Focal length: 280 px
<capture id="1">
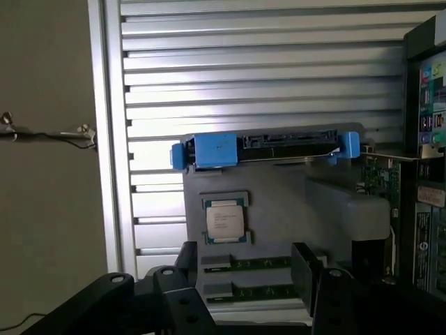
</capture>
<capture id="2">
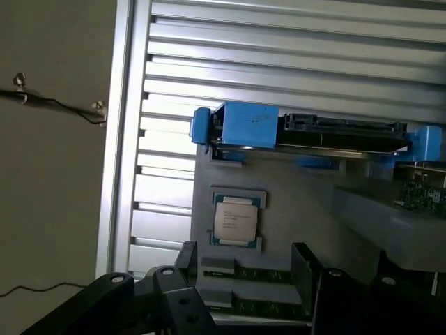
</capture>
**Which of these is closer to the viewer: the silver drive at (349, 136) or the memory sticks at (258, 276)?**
The silver drive.

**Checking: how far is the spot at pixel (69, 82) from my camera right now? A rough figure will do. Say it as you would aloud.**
One thousand one hundred twenty-four millimetres.

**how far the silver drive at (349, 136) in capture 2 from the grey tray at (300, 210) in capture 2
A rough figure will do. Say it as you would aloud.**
One hundred sixty-one millimetres.

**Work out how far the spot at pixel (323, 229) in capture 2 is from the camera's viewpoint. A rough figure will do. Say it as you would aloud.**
Two hundred eighty-one millimetres.

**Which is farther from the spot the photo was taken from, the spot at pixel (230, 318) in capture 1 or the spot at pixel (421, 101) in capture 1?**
The spot at pixel (230, 318) in capture 1.

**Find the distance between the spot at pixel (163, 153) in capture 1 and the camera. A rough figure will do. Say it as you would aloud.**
Three hundred twenty-four millimetres.

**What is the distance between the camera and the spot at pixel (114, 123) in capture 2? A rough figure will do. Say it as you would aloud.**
Two hundred eighty-eight millimetres.

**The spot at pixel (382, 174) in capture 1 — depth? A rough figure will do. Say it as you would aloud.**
Two hundred sixty-one millimetres.

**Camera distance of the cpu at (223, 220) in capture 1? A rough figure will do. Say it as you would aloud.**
Three hundred nine millimetres.

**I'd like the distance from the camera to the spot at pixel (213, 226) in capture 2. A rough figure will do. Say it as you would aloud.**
Two hundred eighty-three millimetres.

